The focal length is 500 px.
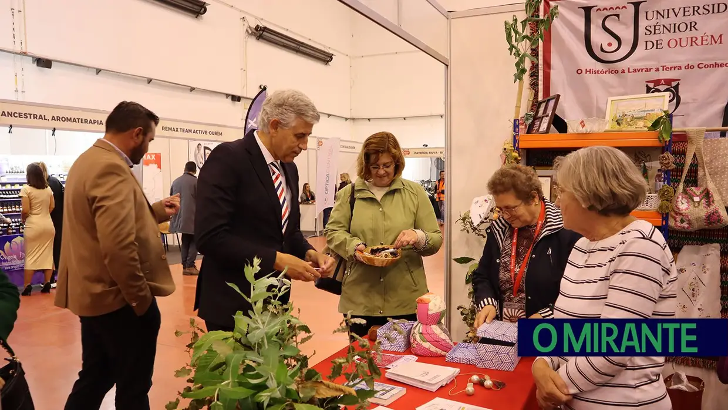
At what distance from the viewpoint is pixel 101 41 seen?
7.96 metres

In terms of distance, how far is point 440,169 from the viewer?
51.7ft

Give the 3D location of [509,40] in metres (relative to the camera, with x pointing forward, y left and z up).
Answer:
(2.90, -0.84, 0.95)

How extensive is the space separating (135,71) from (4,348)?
827cm

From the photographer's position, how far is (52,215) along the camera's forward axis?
252 inches

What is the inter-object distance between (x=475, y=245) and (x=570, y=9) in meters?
1.58

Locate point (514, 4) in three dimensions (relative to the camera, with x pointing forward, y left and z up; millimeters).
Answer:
(3160, -948, 1259)

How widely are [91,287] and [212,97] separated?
866 cm

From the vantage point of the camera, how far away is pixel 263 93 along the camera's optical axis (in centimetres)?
399

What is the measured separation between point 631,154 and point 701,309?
962mm

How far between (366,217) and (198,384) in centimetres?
174

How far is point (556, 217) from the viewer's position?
2072 millimetres

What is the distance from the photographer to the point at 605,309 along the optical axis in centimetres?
129

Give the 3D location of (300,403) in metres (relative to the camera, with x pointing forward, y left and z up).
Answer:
(0.84, 0.11, -0.33)

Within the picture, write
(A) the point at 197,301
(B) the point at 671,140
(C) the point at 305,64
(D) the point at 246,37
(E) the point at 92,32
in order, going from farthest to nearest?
(C) the point at 305,64, (D) the point at 246,37, (E) the point at 92,32, (B) the point at 671,140, (A) the point at 197,301

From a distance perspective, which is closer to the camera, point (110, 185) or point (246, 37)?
point (110, 185)

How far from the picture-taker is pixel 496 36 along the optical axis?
323 centimetres

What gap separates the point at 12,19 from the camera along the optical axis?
6766 millimetres

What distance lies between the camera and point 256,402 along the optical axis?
814 mm

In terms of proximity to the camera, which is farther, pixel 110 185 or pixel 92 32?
pixel 92 32

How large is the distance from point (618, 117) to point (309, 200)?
32.1ft

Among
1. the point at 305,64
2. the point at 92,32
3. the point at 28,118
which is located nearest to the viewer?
the point at 28,118

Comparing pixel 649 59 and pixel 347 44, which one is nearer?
pixel 649 59
